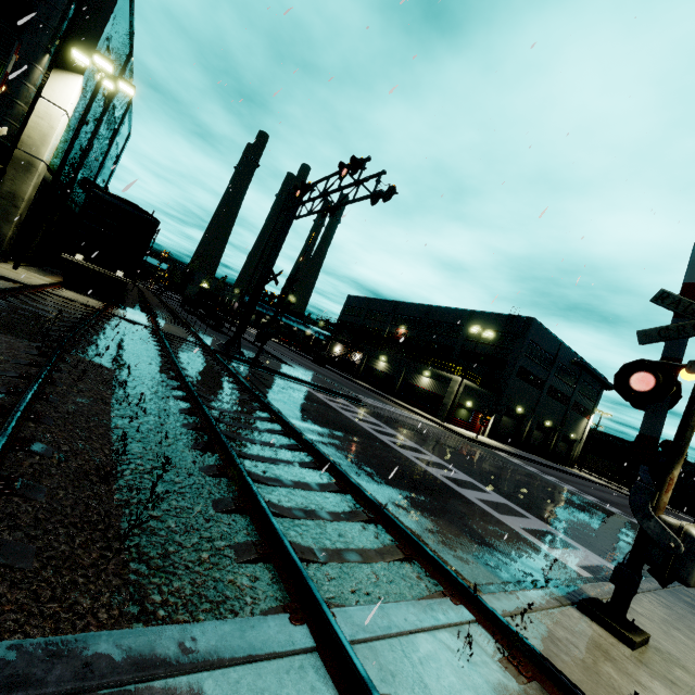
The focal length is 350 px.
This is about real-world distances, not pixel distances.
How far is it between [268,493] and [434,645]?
259 cm

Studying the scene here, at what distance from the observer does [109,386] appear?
6.75m

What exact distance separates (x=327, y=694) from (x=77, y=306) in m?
15.3

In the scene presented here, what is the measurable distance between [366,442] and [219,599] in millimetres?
9148

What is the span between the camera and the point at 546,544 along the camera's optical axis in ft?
28.2

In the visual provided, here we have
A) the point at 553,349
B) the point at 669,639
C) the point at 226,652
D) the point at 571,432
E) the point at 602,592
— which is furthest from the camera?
the point at 571,432

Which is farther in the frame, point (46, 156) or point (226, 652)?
point (46, 156)

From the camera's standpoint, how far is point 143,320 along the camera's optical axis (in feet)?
54.0

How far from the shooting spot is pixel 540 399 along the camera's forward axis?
44312 millimetres

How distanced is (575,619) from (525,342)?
39745 millimetres

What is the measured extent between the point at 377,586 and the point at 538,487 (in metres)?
18.4

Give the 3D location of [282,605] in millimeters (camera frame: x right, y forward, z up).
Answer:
(-516, 2777, -2061)

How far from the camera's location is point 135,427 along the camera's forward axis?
5266mm

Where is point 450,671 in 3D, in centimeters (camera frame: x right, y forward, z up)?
(84, 284, -265)

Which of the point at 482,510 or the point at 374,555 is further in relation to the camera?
the point at 482,510

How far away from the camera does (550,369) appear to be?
44.5m

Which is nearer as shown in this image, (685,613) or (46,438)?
(46,438)

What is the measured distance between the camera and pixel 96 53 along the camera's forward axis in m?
14.6

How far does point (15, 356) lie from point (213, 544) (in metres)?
5.50

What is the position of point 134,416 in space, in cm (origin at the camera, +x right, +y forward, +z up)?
(-348, 567, -112)

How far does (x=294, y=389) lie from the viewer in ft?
55.3

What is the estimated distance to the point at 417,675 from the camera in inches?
105

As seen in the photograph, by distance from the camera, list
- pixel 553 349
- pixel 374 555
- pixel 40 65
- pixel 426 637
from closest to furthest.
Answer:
pixel 426 637 < pixel 374 555 < pixel 40 65 < pixel 553 349
